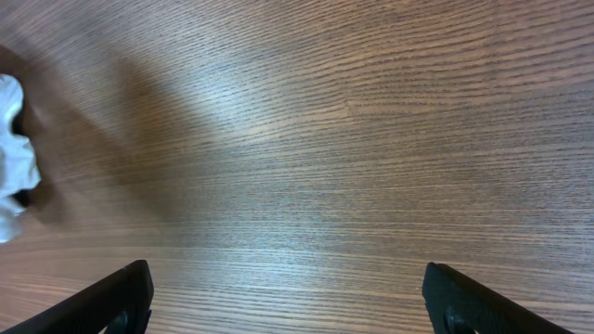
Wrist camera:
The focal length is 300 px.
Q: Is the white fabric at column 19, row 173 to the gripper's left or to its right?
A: Left.
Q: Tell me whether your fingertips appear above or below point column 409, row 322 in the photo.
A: Above.
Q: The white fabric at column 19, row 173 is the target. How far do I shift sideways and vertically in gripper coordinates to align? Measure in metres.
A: Left 0.297 metres, then down 0.069 metres.
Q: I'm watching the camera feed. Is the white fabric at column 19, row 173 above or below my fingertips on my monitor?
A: Above.
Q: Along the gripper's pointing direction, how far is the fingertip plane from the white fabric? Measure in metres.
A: Approximately 0.215 metres.
